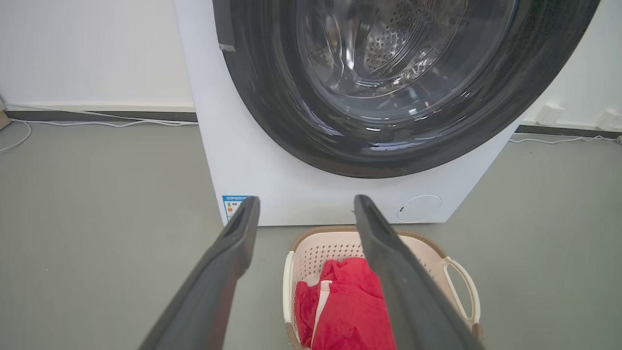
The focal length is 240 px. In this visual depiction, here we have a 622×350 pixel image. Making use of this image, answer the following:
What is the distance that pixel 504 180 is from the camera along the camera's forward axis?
2.788ft

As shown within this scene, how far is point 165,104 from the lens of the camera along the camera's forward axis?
3.399 ft

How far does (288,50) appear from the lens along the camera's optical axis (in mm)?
333

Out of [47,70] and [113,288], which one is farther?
[47,70]

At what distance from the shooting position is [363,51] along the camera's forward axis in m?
0.386

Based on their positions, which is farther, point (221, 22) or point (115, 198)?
point (115, 198)

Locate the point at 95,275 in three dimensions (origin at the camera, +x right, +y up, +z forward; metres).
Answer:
(-0.481, -0.246, 0.515)

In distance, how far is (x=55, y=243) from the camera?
1.855 feet

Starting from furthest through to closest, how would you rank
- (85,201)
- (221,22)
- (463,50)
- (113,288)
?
(85,201), (113,288), (463,50), (221,22)

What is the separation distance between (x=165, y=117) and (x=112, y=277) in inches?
29.17

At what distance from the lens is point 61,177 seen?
0.731 m

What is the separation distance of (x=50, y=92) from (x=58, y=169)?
0.453m

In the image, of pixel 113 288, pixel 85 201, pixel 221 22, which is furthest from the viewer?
pixel 85 201

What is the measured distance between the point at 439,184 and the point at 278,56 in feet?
1.508

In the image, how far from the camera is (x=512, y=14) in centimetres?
31.0

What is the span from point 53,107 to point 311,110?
127.2 centimetres

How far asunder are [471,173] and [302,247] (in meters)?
0.417

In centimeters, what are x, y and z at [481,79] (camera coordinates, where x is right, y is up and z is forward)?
(27.4, 13.8, 36.5)

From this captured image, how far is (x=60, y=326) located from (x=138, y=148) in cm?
60.0

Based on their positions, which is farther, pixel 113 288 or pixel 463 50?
pixel 113 288

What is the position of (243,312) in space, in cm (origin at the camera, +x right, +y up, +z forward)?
(-13.1, -29.7, 47.7)

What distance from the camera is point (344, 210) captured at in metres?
0.592

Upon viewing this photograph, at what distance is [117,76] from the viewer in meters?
0.943
